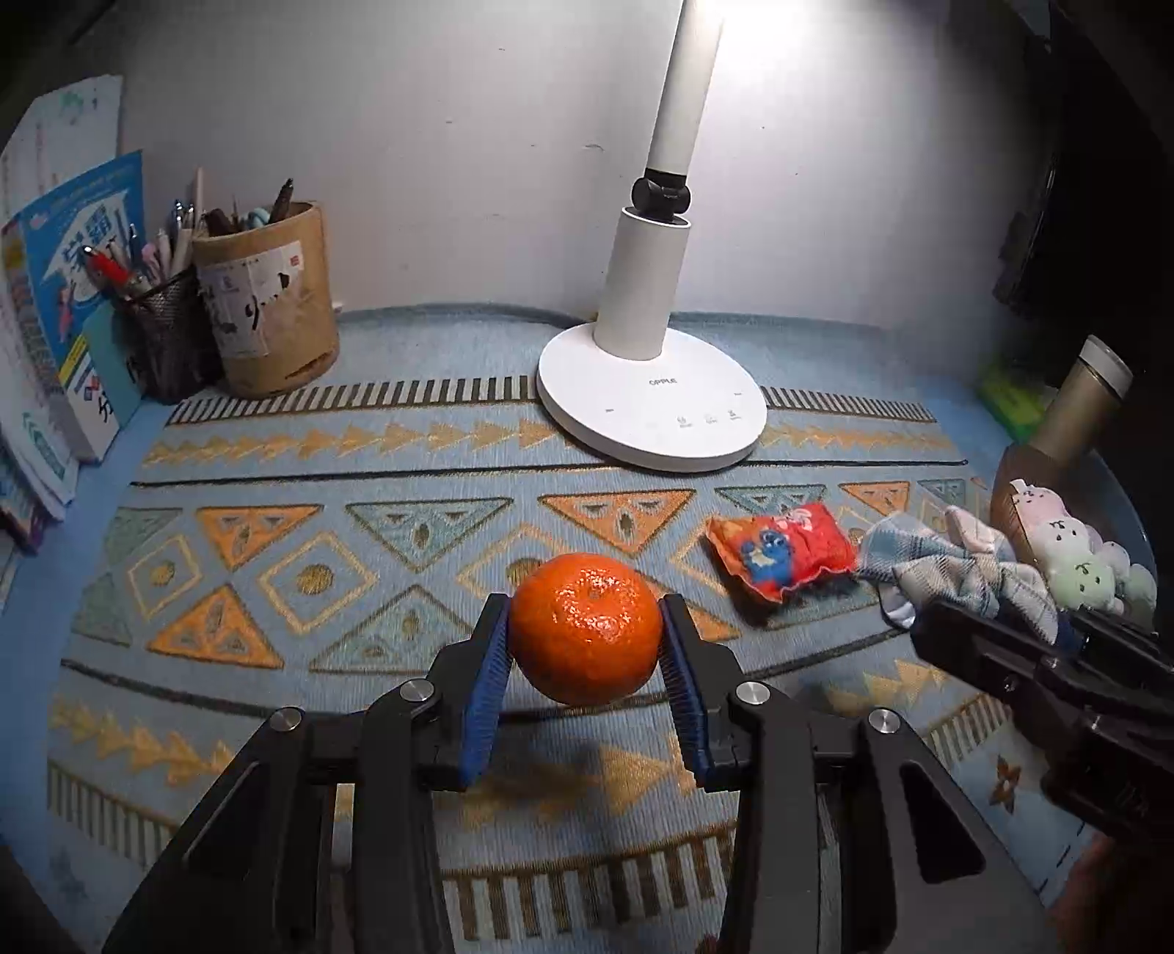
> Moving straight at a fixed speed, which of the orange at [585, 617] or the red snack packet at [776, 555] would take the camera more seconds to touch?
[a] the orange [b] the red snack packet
b
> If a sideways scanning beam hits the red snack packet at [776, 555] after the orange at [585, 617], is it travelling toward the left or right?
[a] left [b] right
b
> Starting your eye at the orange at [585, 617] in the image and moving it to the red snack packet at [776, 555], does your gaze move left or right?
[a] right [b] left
a
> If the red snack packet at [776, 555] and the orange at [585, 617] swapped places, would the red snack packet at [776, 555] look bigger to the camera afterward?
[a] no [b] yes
b
